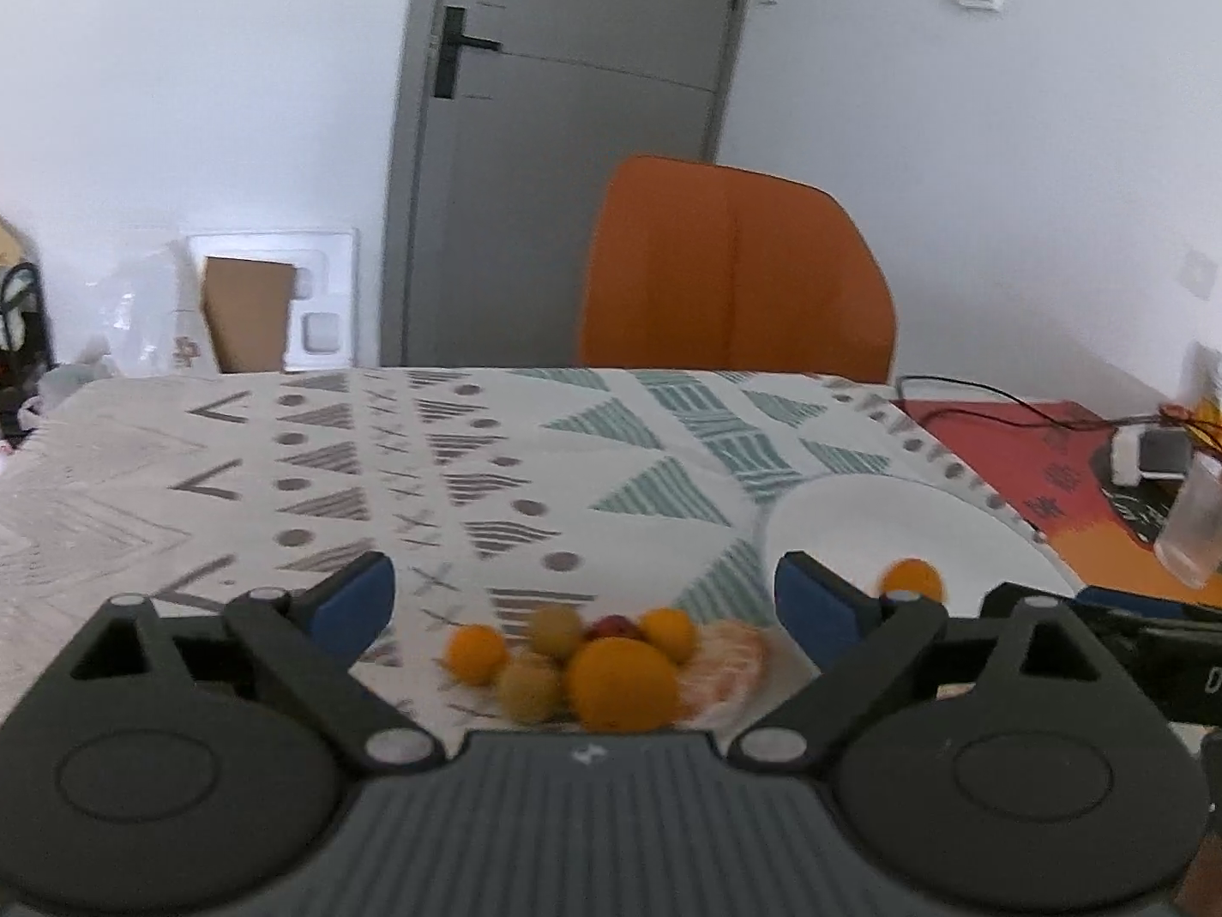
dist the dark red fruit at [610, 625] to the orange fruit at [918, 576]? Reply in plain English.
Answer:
Roughly 16.0 cm in a straight line.
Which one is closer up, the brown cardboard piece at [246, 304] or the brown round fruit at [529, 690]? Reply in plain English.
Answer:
The brown round fruit.
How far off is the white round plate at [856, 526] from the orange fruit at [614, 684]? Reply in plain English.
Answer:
Estimated: 19.2 cm.
